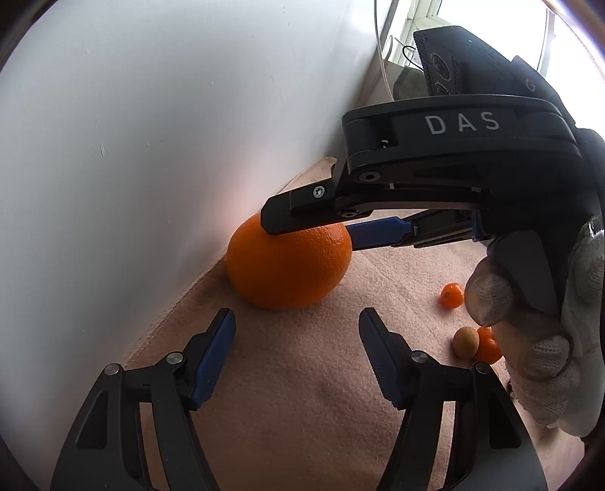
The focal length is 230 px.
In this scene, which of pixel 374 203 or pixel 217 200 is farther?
pixel 217 200

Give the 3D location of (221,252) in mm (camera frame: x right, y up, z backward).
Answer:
(-52, -1, -152)

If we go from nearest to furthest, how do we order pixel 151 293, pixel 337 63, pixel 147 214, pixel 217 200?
pixel 147 214 < pixel 151 293 < pixel 217 200 < pixel 337 63

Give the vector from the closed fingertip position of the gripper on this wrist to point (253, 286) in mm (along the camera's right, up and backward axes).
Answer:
(-22, 17, 17)

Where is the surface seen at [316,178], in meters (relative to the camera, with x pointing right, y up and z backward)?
(0.020, 0.080, -0.247)

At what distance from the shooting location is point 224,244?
15.3 centimetres

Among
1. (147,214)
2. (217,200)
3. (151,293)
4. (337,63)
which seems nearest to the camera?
(147,214)

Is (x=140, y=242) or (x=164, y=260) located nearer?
(x=140, y=242)

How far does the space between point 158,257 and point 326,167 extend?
23.2 cm

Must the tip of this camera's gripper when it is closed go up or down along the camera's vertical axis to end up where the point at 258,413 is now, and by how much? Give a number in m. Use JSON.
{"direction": "down", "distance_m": 0.042}

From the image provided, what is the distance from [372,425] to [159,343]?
0.118 m

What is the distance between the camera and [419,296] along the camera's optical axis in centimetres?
16.9

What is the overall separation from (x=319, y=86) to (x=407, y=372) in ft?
0.690

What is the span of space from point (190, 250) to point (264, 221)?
0.046m

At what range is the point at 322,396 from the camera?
102 millimetres

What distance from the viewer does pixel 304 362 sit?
11.3 cm

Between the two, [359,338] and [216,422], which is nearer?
[216,422]

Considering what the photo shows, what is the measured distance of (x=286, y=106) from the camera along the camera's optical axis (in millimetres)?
135

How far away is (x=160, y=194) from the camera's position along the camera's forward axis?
77mm

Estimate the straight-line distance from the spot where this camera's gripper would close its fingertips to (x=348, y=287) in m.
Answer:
0.046

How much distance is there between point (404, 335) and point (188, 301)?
0.456 feet

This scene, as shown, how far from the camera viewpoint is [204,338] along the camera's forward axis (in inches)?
3.40

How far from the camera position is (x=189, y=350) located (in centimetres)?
7.7

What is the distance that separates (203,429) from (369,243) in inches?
5.53

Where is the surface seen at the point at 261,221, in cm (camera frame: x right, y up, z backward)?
(-1.7, 1.4, -10.7)

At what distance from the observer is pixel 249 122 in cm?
10.7

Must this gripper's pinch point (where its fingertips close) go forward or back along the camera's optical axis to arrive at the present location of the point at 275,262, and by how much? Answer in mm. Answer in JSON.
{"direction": "back", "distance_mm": 23}
